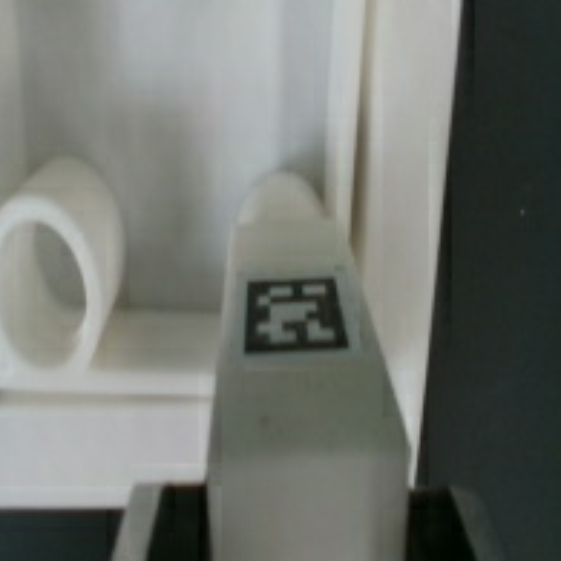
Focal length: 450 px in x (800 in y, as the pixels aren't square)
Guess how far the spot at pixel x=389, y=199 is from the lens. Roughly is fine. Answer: About 13 centimeters.
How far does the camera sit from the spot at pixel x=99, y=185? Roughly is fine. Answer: Its depth is about 14 centimeters.
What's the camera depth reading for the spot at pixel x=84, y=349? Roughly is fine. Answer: 13 centimeters.
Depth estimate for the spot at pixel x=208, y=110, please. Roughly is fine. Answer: About 14 centimeters from the camera.
